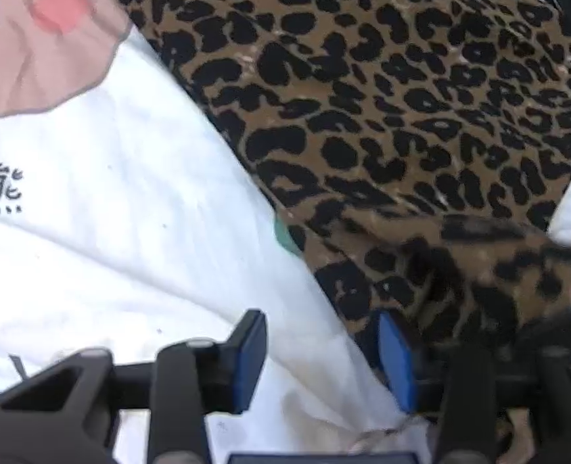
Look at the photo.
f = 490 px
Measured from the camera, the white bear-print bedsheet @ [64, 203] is 20.8cm away.
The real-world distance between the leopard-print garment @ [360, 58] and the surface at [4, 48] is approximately 20.5cm.
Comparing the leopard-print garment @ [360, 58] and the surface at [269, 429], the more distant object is the leopard-print garment @ [360, 58].
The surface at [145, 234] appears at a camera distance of 21.3cm.
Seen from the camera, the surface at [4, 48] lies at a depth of 22.8cm.
